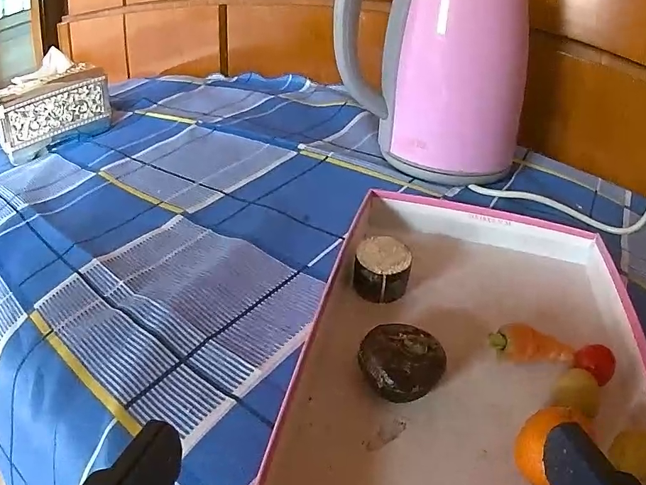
Prompt: In a depth map coloured red for near and blue for far, would the orange at (532, 450) be bluer than the pink kettle?
Response: no

Prompt: Reading this image like a line of English text, which would you reach first, the dark cylinder at (383, 270) or the red fruit at (598, 361)?
Response: the dark cylinder

Prompt: From the camera's perspective, is 'to the left of the orange at (532, 450)' a wrong description of where the dark round fruit at (402, 363) is?
Response: no

Prompt: If they were matching objects, which would take up fewer pixels in this wrist-camera shot, the orange at (532, 450) or the pink kettle?
Response: the pink kettle

Prompt: If I flick the red fruit at (598, 361) sideways toward whichever left-or-right border of the image is farthest, does it go left or right?
Response: left

Prompt: If the camera had to face the pink kettle squarely, which way would it rotate, left or right?
Response: right

